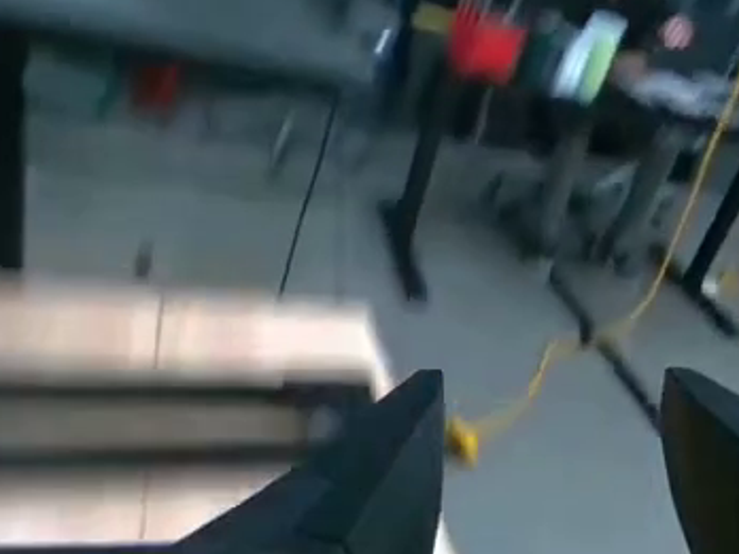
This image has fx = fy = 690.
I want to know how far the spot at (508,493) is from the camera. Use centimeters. Somewhere near 162.7 centimeters.
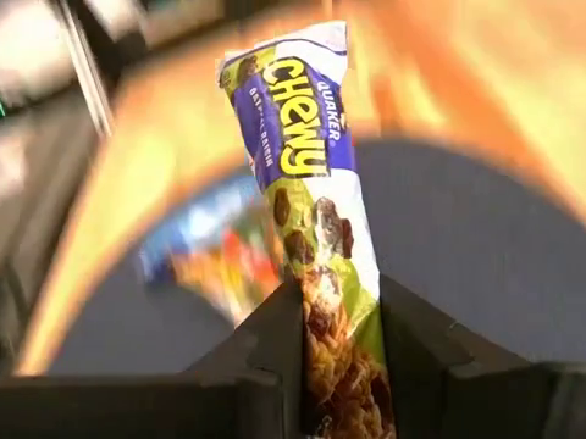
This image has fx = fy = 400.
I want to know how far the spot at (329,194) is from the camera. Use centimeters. Somewhere near 9.2 centimeters.
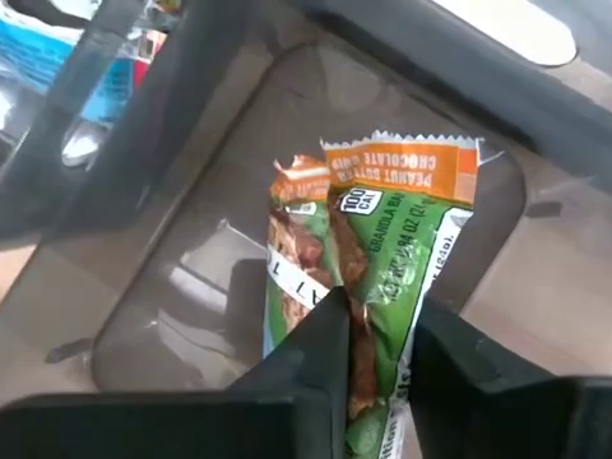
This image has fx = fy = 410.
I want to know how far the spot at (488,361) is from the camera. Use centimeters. Somewhere near 6.3 centimeters.
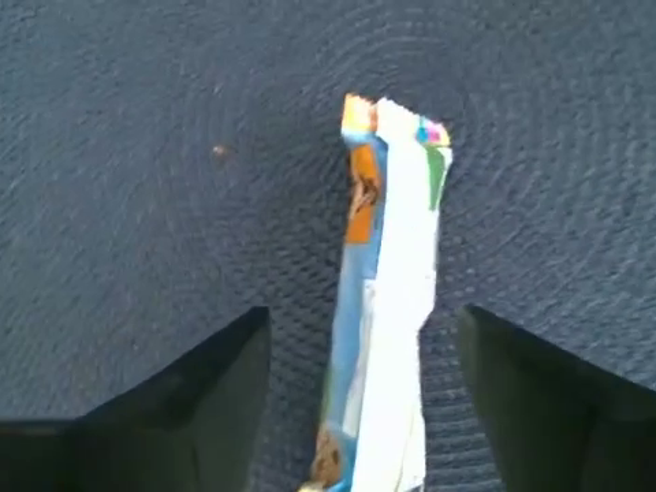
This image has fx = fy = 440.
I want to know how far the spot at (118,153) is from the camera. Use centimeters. Somewhere near 16.5 centimeters.
